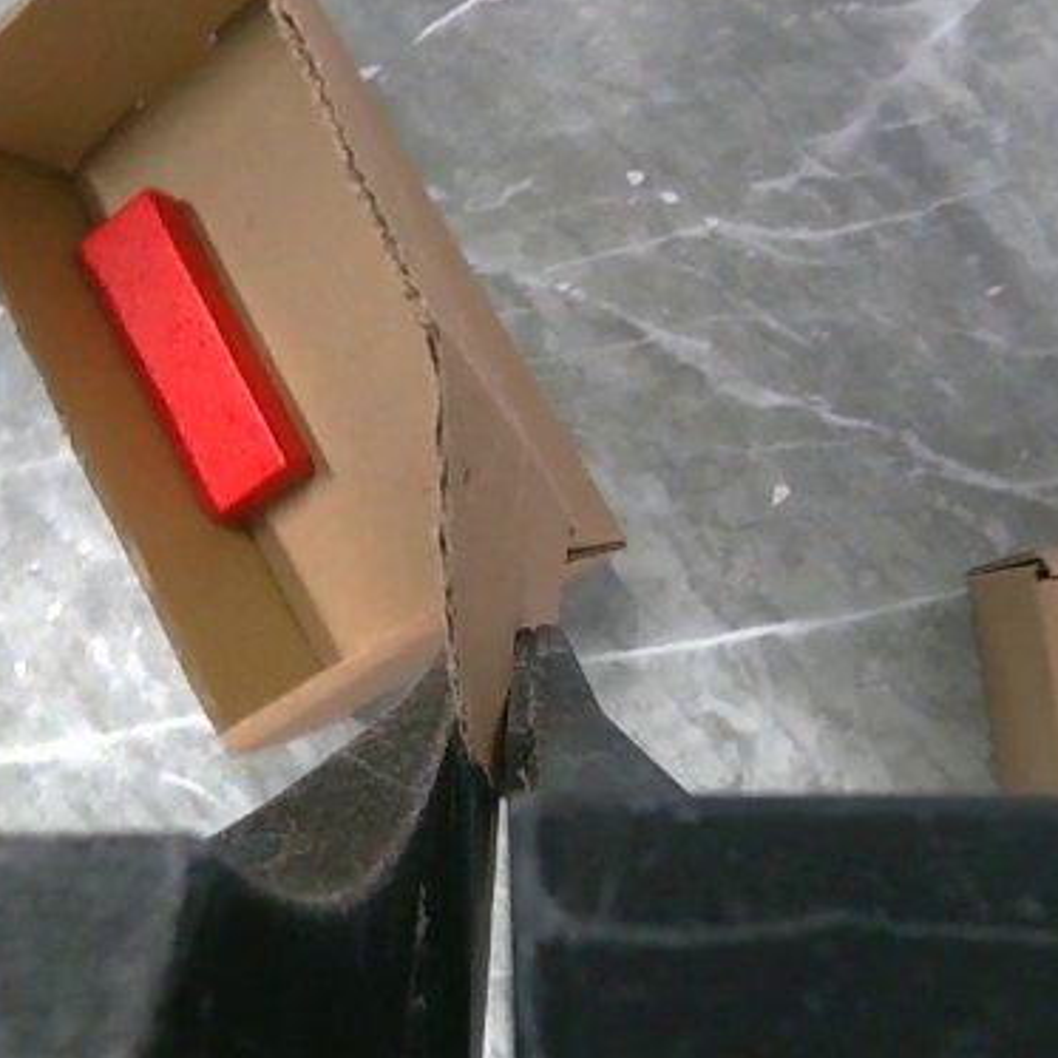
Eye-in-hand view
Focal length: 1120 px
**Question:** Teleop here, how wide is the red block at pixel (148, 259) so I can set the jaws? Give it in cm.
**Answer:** 2.8 cm wide.

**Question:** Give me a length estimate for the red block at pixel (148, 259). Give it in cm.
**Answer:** Roughly 8.7 cm at its longest.

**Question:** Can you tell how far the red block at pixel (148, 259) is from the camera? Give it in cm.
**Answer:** About 29.1 cm from the camera.

